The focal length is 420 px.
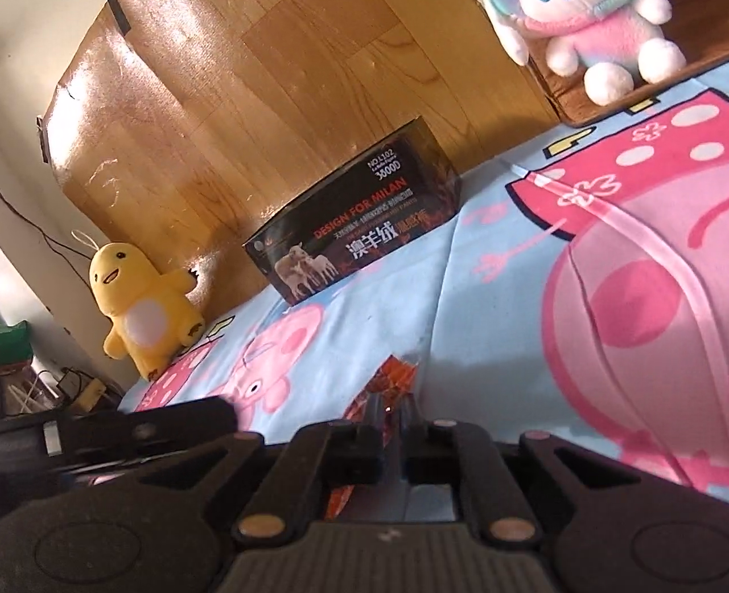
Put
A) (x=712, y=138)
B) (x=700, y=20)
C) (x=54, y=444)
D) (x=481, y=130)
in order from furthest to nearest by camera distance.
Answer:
(x=481, y=130), (x=700, y=20), (x=712, y=138), (x=54, y=444)

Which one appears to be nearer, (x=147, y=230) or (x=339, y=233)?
(x=339, y=233)

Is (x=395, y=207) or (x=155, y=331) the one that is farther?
(x=155, y=331)

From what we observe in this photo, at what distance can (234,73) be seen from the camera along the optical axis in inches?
19.34

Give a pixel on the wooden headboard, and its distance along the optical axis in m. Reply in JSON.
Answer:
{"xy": [262, 69], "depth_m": 0.482}

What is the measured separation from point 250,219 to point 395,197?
1.143 feet

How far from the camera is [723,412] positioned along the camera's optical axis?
88 mm

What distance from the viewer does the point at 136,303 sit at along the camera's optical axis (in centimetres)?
57.6

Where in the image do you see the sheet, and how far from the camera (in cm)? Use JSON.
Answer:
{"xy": [511, 291], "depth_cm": 20.5}

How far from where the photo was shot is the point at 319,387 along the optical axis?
0.26m

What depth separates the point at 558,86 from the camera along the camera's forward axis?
0.40 metres

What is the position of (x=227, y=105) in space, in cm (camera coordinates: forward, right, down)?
(52.3, -19.2, -26.2)

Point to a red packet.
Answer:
[391,379]

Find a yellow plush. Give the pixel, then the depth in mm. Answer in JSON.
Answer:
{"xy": [141, 309], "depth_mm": 580}

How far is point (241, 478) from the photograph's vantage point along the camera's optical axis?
73 millimetres

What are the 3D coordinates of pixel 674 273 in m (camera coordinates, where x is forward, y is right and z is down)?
(0.137, 0.123, -0.010)

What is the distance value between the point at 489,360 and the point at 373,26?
1.392 ft

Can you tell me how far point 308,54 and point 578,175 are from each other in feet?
1.21

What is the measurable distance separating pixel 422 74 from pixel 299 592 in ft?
1.67

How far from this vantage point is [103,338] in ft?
2.56

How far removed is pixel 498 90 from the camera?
17.06 inches
